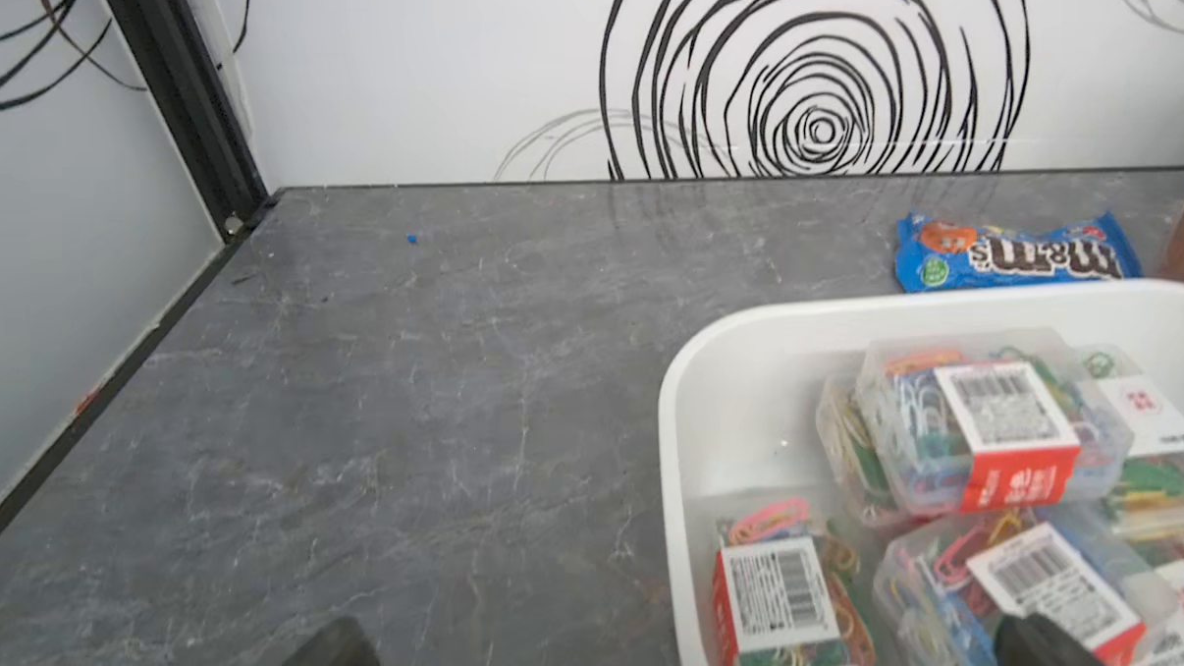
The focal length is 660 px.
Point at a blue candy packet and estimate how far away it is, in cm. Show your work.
Position in the image: (948, 254)
Opposite edges: (896, 252), (1132, 251)
Span in the image = sqrt((1132 - 896)^2 + (252 - 251)^2) = 236 px
Actual span: about 13.0 cm
Depth = focal length * actual span / span in the image = 660 * 13.0 / 236 = 36.4 cm
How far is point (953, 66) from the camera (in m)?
0.486
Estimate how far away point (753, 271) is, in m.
0.389
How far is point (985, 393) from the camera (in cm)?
20.7
